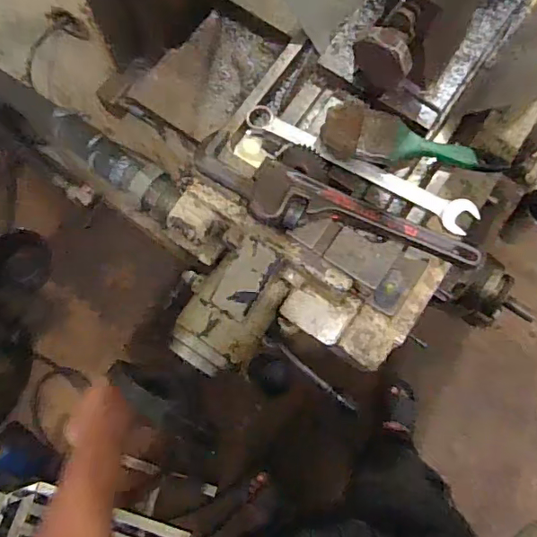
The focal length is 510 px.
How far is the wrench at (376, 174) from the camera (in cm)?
57.3
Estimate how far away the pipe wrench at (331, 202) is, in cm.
55.0
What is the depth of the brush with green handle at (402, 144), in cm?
57.1
